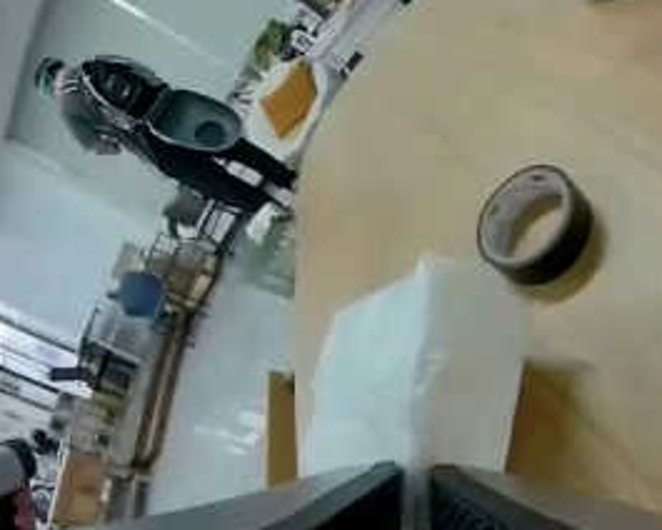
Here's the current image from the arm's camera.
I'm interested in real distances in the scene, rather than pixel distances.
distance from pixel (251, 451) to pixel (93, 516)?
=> 2.89 metres
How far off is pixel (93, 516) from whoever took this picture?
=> 2.96 metres
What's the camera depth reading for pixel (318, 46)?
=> 2.73 metres
